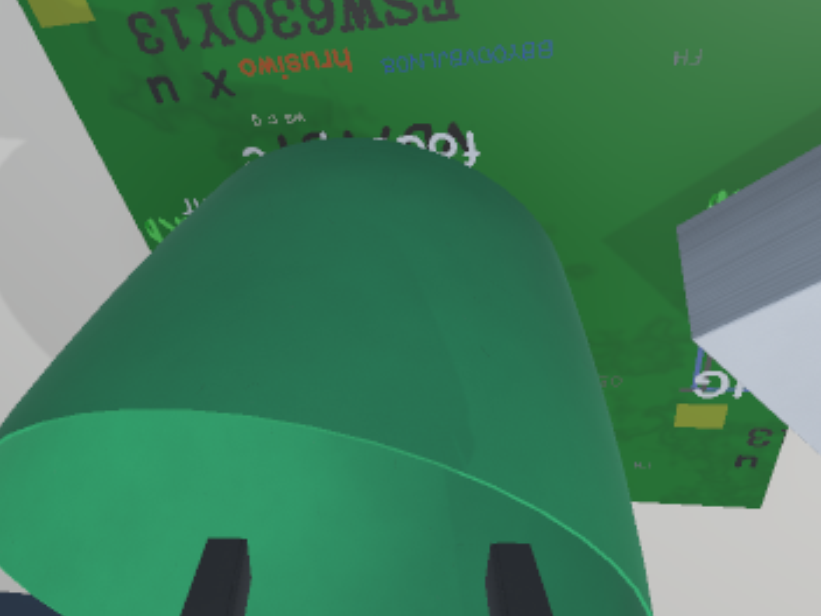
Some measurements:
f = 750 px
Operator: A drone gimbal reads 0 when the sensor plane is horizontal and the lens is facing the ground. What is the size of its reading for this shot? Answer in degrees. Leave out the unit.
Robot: 47
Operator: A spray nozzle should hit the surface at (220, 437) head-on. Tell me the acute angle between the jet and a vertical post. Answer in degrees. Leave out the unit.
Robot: 78
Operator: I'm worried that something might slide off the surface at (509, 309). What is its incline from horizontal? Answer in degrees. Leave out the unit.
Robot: 80
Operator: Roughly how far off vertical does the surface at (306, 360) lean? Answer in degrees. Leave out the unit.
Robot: 5
